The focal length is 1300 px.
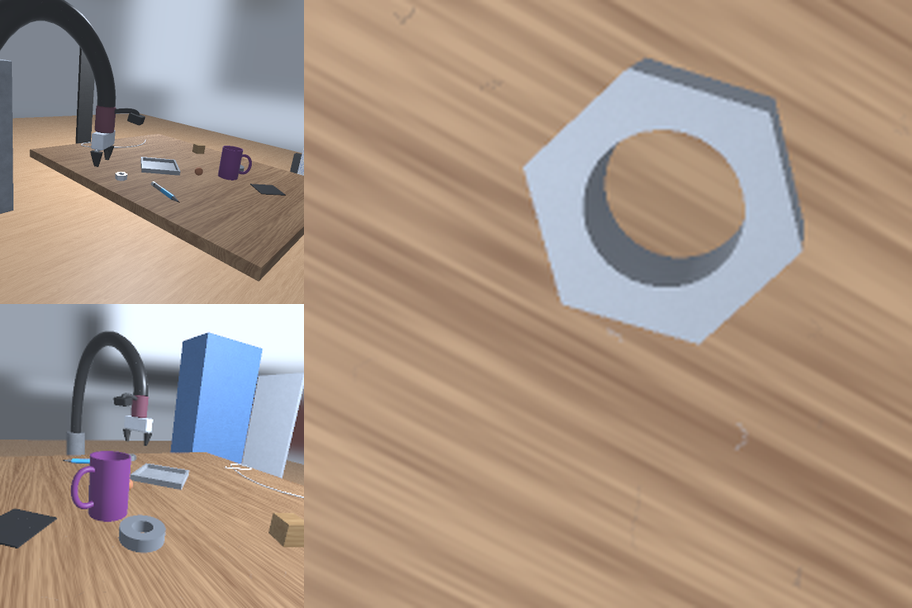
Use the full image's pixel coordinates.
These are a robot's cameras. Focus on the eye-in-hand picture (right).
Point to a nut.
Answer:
(632, 270)

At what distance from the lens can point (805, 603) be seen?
7.82 inches

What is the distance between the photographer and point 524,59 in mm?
183

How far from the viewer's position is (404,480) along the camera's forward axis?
0.203m

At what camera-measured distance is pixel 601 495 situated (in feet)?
0.652
